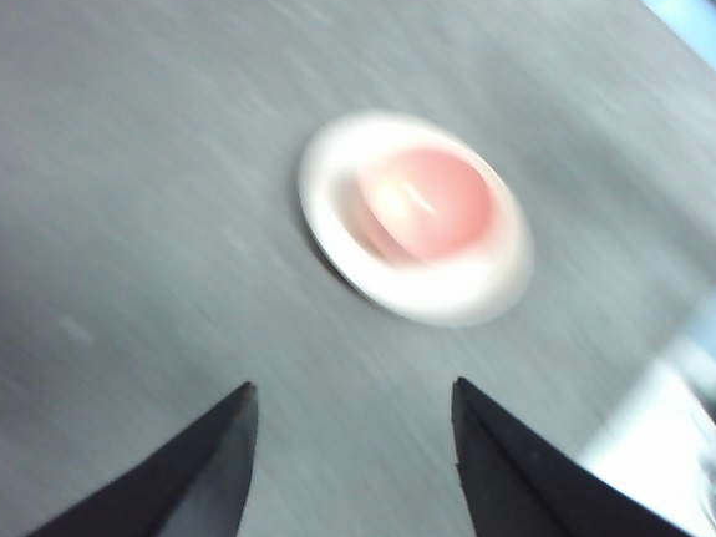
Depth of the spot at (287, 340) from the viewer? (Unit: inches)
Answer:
Roughly 16.1 in.
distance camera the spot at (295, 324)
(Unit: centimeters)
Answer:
About 41.7 cm from the camera.
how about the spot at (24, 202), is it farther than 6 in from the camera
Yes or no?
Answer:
yes
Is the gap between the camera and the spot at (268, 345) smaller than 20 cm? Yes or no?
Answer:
no
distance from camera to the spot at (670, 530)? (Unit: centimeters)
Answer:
7.1 cm.
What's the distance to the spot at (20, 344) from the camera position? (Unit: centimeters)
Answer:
About 34.8 cm from the camera.
